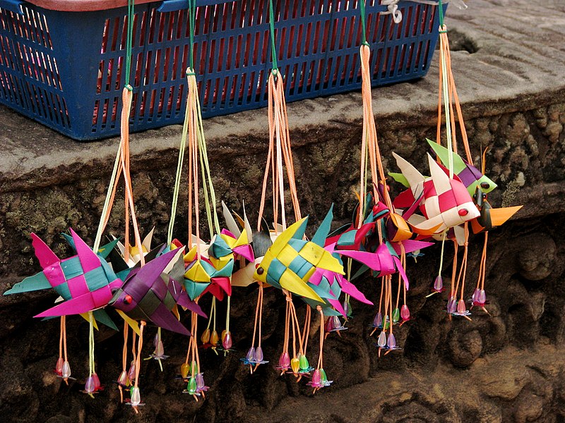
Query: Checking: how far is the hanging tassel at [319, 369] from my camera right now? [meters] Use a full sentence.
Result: Seen from the camera, the hanging tassel at [319, 369] lies at a depth of 1.22 m.
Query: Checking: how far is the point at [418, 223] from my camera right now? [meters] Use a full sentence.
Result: Seen from the camera, the point at [418, 223] lies at a depth of 1.25 m.
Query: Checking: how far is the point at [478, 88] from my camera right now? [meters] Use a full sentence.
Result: Seen from the camera, the point at [478, 88] lies at a depth of 1.38 m.
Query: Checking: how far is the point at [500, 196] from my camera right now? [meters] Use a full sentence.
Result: Seen from the camera, the point at [500, 196] lies at a depth of 1.41 m.
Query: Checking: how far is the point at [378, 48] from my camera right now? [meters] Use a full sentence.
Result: Seen from the camera, the point at [378, 48] lies at a depth of 1.36 m.
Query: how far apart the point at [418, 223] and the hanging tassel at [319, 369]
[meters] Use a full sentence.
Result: The distance of the point at [418, 223] from the hanging tassel at [319, 369] is about 0.17 m.
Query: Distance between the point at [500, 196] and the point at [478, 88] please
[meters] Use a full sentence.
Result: distance from the point at [500, 196] to the point at [478, 88] is roughly 0.12 m
